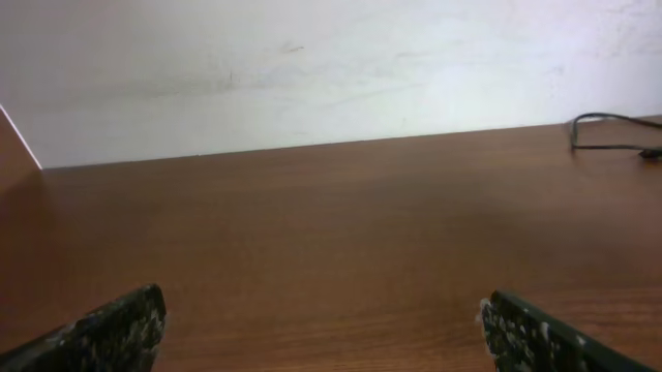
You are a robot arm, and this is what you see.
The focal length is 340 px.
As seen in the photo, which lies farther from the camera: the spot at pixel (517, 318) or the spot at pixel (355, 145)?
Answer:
the spot at pixel (355, 145)
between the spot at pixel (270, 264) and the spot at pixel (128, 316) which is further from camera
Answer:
the spot at pixel (270, 264)
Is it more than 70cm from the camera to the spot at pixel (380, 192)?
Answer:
no
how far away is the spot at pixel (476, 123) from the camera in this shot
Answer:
approx. 61.9cm
